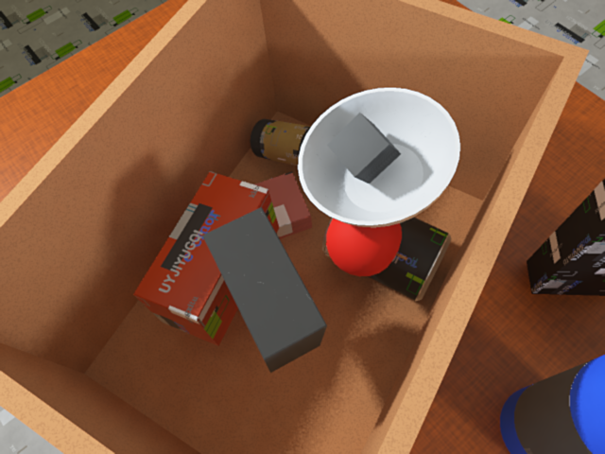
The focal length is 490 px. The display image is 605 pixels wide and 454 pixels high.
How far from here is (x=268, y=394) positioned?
475 millimetres

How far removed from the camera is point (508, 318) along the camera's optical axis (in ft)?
1.631

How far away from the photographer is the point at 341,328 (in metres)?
0.499

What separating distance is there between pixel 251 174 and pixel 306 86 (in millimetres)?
120

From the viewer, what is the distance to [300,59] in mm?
517

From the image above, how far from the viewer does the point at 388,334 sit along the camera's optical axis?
1.621ft

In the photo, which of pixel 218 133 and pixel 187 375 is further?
pixel 218 133

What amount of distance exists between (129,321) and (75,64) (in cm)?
38.9

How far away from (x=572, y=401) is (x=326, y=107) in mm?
379

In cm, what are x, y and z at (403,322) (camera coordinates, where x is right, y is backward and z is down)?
(10.2, -49.9, 9.6)

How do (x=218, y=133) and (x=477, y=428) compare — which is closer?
(x=477, y=428)

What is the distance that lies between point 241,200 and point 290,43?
178 mm

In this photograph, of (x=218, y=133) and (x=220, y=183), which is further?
(x=218, y=133)

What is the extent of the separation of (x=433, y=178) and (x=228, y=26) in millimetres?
232

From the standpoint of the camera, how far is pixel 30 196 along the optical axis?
0.333 metres

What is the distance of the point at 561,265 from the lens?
43.9cm

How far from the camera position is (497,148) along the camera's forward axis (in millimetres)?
473

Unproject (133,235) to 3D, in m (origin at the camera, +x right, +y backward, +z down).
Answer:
(-0.159, -0.463, 0.008)

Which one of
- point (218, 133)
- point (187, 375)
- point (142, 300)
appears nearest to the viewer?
point (142, 300)

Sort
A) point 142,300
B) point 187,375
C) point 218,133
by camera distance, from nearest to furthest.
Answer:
point 142,300
point 187,375
point 218,133

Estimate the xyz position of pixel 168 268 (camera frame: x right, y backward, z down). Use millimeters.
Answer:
(-115, -421, 35)

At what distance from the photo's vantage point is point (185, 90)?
1.426 ft

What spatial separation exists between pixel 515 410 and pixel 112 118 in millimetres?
406
